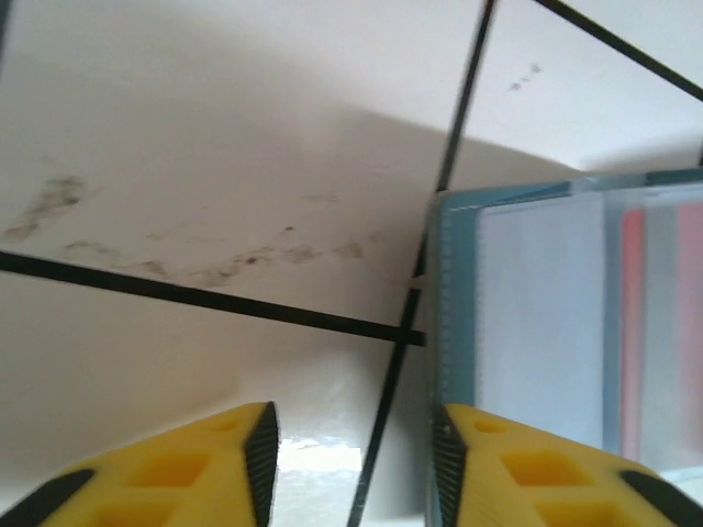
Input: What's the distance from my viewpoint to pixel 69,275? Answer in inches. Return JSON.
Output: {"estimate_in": 3.5}
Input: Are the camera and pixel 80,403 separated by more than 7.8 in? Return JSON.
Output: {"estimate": false}
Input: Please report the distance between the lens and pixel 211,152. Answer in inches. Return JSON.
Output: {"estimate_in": 3.7}
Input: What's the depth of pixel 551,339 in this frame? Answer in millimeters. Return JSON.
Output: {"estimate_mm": 119}
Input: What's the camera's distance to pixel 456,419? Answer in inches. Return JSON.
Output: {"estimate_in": 3.2}
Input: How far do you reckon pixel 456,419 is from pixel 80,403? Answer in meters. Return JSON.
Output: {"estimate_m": 0.078}
